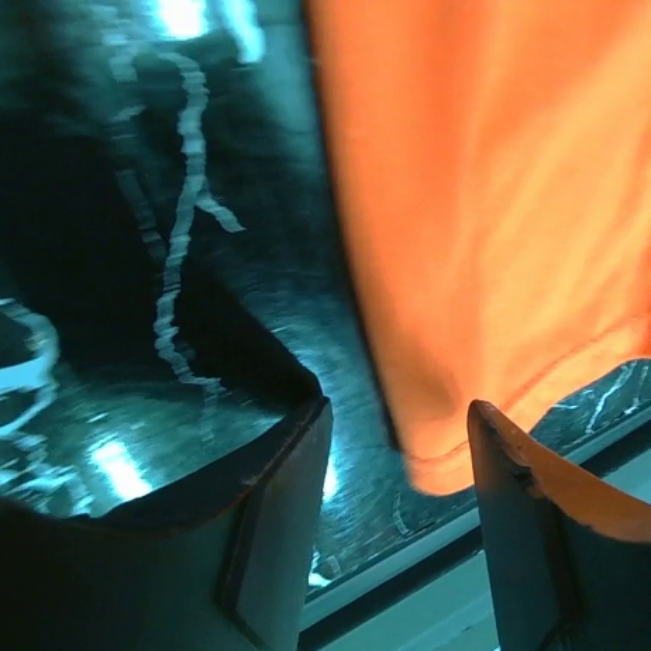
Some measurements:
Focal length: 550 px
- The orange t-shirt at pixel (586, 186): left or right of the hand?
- right
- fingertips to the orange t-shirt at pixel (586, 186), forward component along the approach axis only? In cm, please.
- 5.1 cm
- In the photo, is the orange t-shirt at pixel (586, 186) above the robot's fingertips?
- yes
